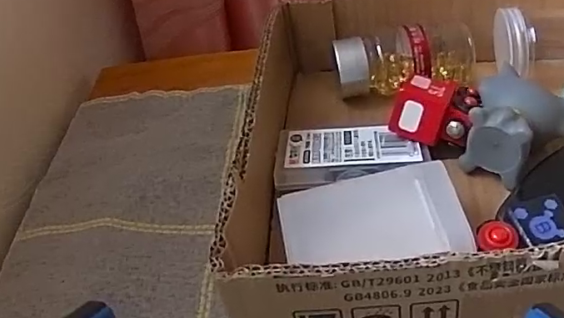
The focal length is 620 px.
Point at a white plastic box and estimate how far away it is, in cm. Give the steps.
Location: (372, 218)
Edge pixels: (279, 225), (461, 206)
Apparent size = sqrt((461 - 279)^2 + (225 - 206)^2) = 183 px
True size: about 8.3 cm
Depth = focal length * true size / apparent size = 620 * 8.3 / 183 = 28.1 cm
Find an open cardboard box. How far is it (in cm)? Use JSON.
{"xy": [493, 301], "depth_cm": 24.2}
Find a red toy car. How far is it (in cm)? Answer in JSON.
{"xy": [421, 112], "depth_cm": 34.4}
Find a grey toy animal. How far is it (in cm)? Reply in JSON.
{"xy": [508, 128], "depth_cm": 31.1}
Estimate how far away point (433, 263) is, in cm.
22.7
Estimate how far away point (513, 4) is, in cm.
41.5
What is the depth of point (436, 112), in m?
0.341
